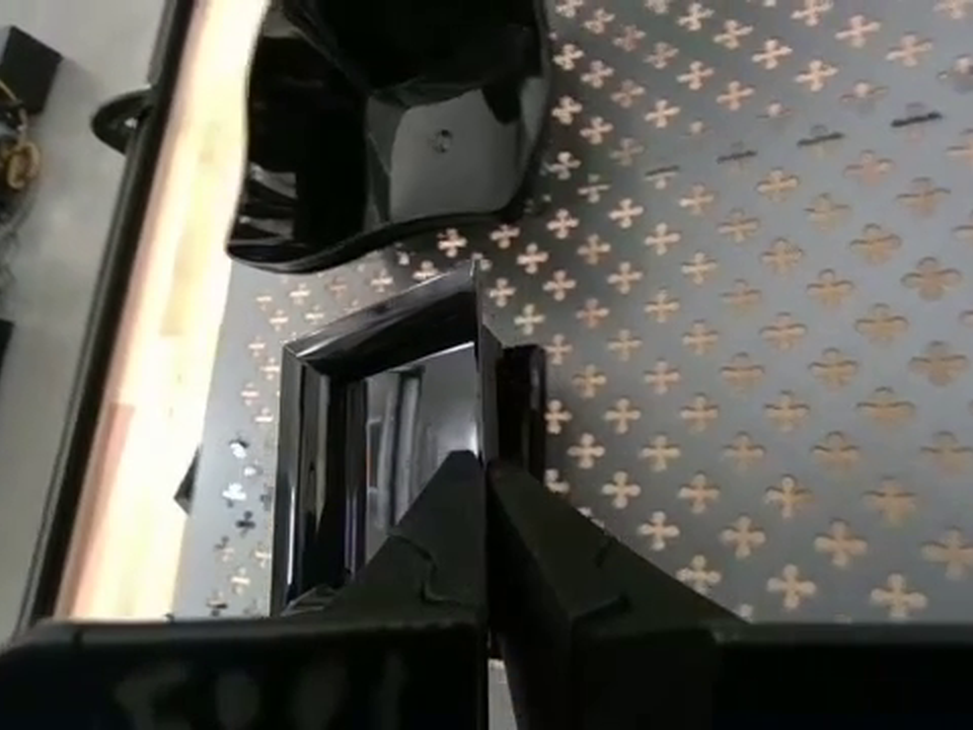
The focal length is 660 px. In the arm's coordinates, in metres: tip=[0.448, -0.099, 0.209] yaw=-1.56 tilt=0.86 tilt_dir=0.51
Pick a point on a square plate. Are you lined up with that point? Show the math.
Square plate: at (384, 439)
Spot straight below the gripper: (583, 525)
Offset right in the image ≈ -0.039 m
Offset up in the image ≈ 0.019 m
Image right, in the arm's axes = (cos(yaw), sin(yaw)) = (cos(-1.56), sin(-1.56)) = (0.011, -1.000)
Image up, in the arm's axes = (-sin(yaw), cos(yaw)) = (1.000, 0.011)
Move = offset right × image right + offset up × image up = -0.039 × (0.011, -1.000) + 0.019 × (1.000, 0.011) = (0.019, 0.039) m
New position = tip + move = (0.448, -0.099) + (0.019, 0.039) = (0.467, -0.060) m
Length of the move = √(0.019² + 0.039²) = 0.043 m
Lined up (within 0.02 m)? 0.043 ≥ 0.02, so no
